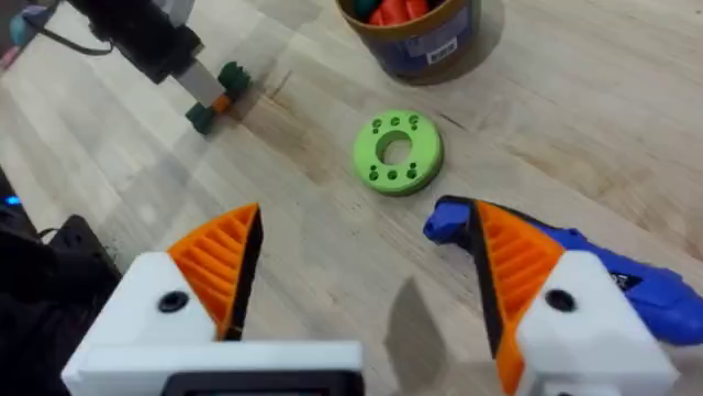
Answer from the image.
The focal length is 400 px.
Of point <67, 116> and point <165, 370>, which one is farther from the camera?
Of point <165, 370> and point <67, 116>, the one sitting further away is point <67, 116>.
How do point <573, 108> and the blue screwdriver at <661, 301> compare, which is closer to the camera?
Depth-wise, of point <573, 108> and the blue screwdriver at <661, 301>, the nearer is the blue screwdriver at <661, 301>.
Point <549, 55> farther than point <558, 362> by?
The depth offset of point <549, 55> relative to point <558, 362> is 293 mm.
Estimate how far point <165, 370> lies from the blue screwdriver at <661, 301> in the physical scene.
A straight line from the blue screwdriver at <661, 301> to point <165, 370> would be 298 mm long.
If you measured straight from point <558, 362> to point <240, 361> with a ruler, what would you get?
The distance separating point <558, 362> and point <240, 361> is roughly 75 mm.
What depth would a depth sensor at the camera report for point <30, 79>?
In this image, the depth of point <30, 79> is roughly 728 mm.
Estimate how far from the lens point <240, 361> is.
Along the camera's viewing axis, point <240, 361> is 94 mm out.
